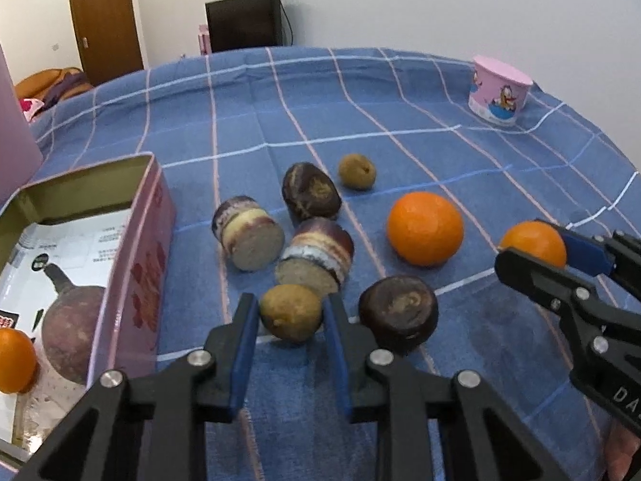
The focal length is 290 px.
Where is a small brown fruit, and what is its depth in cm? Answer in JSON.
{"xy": [357, 172], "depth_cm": 20.7}
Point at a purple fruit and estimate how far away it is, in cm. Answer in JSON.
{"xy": [70, 327], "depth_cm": 8.7}
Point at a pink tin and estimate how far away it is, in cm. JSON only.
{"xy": [144, 246], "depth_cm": 14.1}
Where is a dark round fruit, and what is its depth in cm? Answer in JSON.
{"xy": [398, 314], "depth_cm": 11.8}
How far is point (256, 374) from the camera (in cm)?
12.0
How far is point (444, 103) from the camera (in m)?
0.37
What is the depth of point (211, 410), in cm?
6.6
